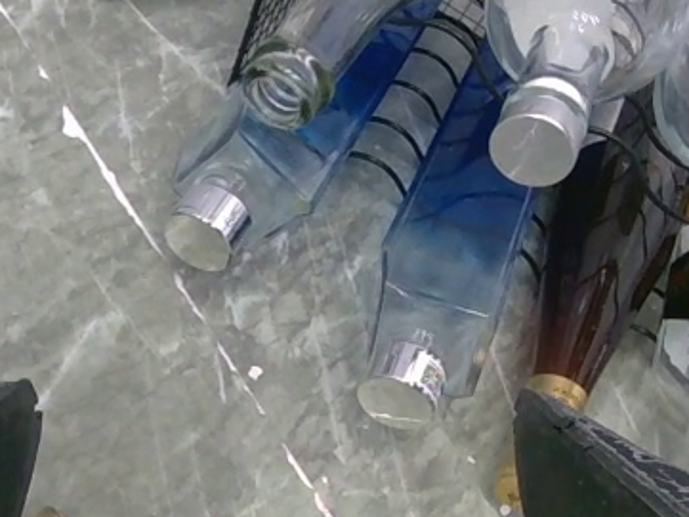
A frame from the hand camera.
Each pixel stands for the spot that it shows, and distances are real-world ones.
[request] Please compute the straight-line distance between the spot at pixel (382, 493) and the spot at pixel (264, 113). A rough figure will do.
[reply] 19 centimeters
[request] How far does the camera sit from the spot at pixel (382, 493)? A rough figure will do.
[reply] 39 centimeters
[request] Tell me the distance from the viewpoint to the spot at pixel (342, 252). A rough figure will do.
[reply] 46 centimeters
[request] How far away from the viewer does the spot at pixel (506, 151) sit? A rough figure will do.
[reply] 32 centimeters
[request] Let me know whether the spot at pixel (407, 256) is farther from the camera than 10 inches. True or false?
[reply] True
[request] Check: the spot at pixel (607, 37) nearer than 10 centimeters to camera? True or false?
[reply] False
